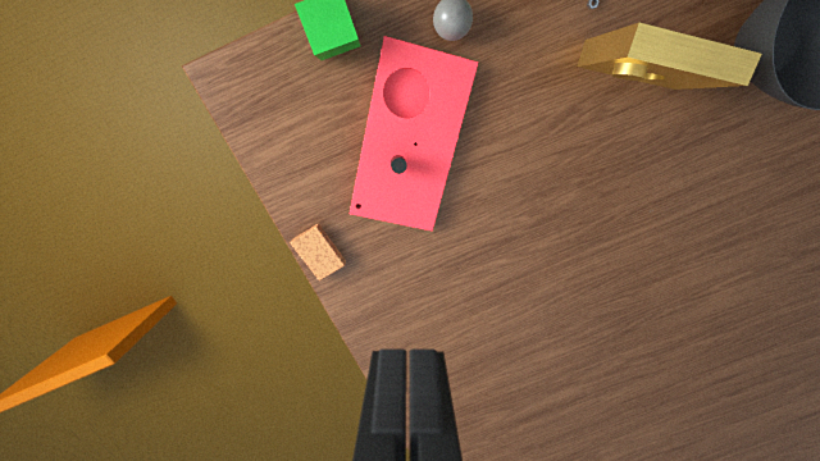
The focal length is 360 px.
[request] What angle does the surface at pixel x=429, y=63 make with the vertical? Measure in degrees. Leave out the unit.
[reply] 90
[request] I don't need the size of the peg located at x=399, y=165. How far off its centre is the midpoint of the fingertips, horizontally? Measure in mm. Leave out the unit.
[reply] 30
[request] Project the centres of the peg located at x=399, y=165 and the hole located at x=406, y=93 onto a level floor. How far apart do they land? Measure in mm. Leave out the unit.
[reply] 75
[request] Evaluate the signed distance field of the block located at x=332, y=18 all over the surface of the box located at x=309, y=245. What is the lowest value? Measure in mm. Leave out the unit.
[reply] 183
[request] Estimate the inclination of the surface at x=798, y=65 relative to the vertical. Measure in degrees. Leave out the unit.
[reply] 33
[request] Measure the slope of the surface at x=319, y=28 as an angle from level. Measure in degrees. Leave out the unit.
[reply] 0
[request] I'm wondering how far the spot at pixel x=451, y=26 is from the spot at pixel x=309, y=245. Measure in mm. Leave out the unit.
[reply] 283
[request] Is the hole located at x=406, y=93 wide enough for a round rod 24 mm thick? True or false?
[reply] true
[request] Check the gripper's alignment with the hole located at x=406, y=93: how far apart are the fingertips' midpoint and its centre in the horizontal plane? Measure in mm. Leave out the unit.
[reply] 104
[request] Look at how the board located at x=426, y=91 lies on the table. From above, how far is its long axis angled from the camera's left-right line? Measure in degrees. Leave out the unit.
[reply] 76
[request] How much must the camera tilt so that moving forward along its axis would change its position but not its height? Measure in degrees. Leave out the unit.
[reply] 71
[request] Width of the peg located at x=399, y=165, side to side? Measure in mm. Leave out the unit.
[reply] 17
